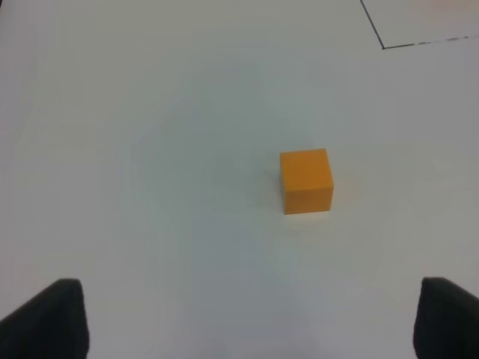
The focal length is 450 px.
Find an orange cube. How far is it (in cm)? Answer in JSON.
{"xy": [306, 180], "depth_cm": 36.2}
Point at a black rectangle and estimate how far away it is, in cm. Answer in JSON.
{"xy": [389, 45], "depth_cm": 49.9}
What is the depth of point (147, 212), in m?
0.398
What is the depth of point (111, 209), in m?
0.402
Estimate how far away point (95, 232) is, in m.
0.390
